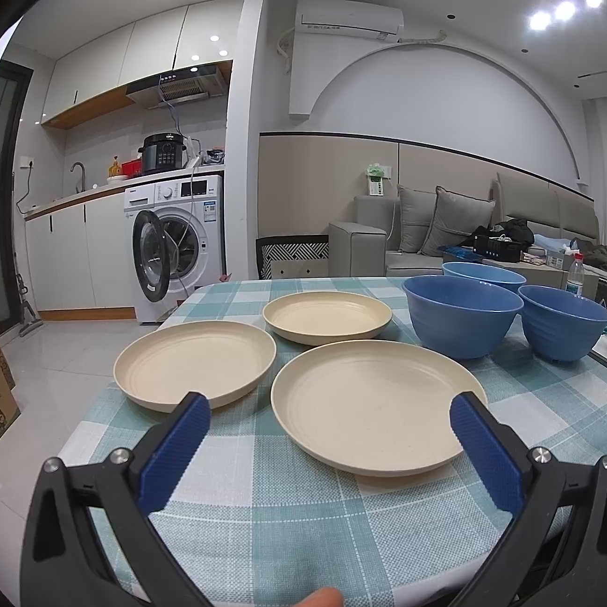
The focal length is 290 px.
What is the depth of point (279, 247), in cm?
201.8
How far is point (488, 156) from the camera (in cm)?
198.9
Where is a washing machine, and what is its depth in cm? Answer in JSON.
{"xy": [173, 220], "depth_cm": 134.3}
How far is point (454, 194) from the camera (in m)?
1.55
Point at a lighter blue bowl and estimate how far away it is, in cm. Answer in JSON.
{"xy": [461, 319], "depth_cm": 28.6}
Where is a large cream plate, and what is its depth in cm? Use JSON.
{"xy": [310, 317], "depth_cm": 47.5}
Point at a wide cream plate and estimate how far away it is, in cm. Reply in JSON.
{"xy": [368, 407], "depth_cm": 25.4}
